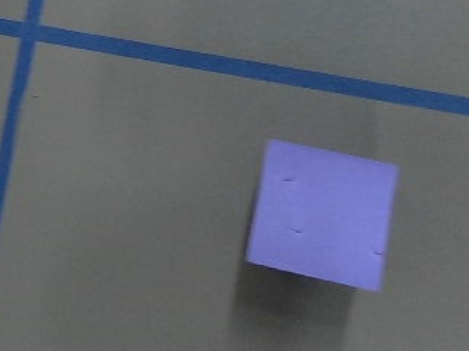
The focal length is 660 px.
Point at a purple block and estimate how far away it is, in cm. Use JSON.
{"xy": [322, 216], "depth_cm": 31.3}
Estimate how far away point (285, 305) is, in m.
0.37
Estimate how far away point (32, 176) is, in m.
0.40
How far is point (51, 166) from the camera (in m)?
0.40
